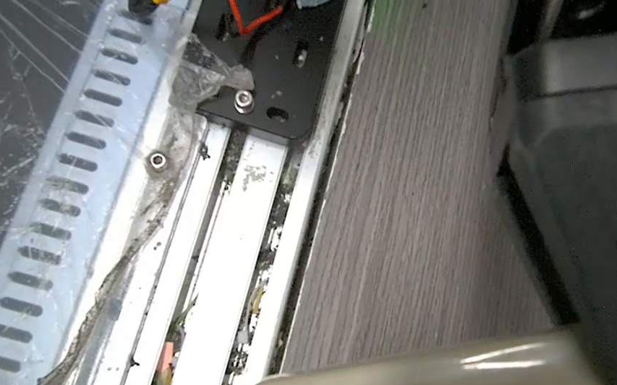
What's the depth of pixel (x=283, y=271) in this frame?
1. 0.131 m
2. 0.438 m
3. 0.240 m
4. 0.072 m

3

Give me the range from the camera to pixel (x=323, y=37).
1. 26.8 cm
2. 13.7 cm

1

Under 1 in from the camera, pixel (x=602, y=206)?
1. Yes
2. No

2

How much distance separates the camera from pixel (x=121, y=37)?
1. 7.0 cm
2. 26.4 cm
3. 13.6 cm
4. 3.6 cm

2

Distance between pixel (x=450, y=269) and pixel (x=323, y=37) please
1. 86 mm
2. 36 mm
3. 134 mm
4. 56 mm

3

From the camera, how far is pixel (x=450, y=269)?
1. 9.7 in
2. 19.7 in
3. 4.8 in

1

